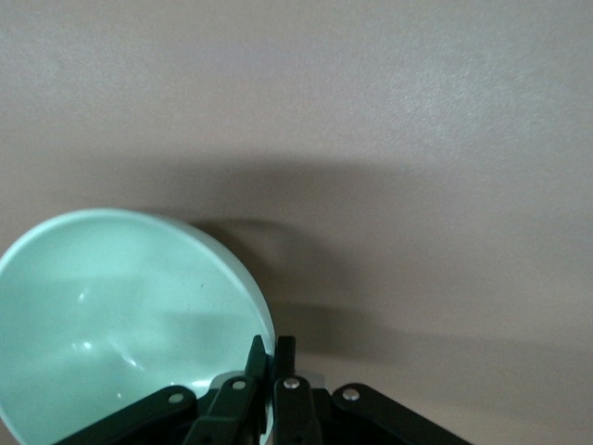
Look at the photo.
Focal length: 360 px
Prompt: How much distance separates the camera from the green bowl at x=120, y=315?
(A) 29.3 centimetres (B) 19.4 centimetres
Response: B

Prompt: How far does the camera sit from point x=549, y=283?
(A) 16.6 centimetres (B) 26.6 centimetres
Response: A

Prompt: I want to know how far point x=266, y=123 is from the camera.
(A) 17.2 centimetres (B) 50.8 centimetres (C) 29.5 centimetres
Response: A

